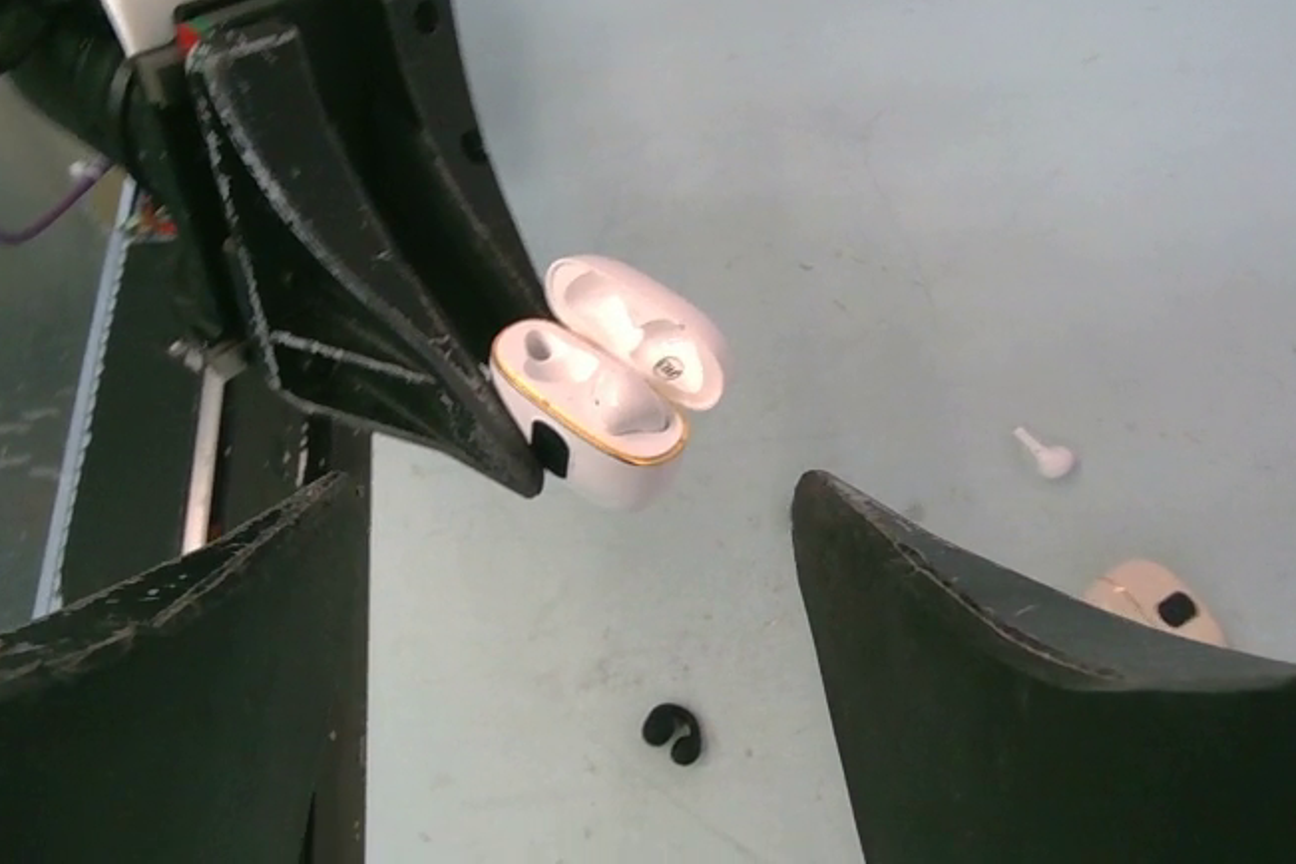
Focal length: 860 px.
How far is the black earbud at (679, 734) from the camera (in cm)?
36.3
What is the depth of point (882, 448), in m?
0.435
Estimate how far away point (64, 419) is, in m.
0.458
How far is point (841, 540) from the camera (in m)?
0.119
